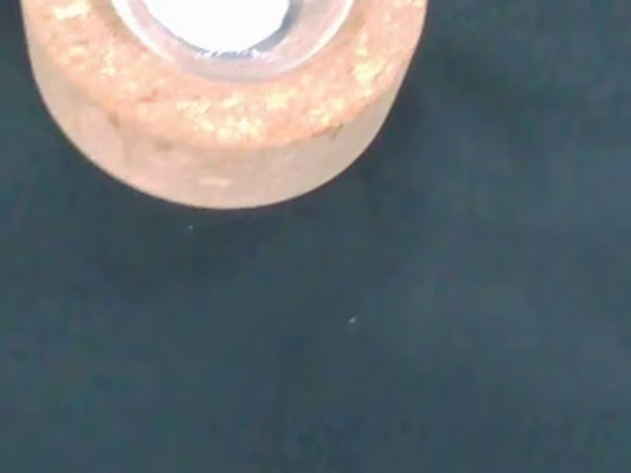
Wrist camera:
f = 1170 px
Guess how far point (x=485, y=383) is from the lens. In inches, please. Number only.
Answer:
9.4
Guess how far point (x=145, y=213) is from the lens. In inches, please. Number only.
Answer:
9.5
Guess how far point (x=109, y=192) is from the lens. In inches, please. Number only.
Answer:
9.5
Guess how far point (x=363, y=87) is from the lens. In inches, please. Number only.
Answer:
8.9
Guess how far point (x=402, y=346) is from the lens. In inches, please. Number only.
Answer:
9.4
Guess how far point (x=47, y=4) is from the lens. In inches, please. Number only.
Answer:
8.7
